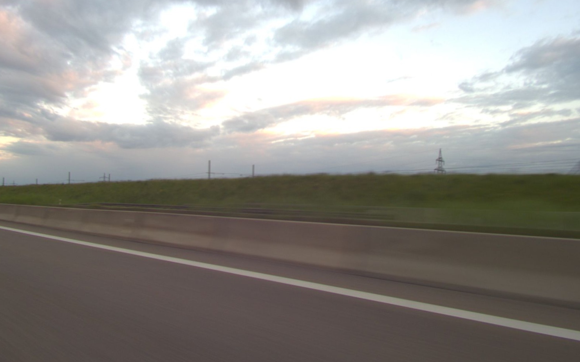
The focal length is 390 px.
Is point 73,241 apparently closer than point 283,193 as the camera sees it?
Yes

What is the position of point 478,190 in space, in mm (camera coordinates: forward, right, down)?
(27664, 12648, 648)

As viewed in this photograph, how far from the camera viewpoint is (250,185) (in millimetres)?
41854

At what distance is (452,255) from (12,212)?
1959cm

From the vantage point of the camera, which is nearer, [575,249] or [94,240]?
[575,249]

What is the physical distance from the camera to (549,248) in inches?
213

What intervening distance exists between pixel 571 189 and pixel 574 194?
60 centimetres

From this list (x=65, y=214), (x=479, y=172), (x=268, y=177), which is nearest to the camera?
(x=65, y=214)

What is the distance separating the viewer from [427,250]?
631cm

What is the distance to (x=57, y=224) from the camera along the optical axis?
1433 centimetres

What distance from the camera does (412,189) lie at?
99.9ft

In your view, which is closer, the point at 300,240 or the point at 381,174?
the point at 300,240

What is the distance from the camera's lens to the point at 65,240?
38.4ft

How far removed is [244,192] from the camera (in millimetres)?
40693

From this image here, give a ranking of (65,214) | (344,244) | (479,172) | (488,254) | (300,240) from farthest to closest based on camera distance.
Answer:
1. (479,172)
2. (65,214)
3. (300,240)
4. (344,244)
5. (488,254)

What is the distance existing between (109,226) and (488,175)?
2609cm

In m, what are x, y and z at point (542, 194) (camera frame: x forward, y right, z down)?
(25.29, 15.30, 0.79)

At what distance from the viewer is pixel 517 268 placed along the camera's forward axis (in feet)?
18.4

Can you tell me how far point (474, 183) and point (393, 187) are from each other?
18.2 feet

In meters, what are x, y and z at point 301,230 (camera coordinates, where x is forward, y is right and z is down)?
(7.76, 0.22, 0.95)

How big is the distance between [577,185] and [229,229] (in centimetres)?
2461

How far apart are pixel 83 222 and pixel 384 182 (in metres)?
24.7

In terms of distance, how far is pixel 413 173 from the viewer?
33352mm
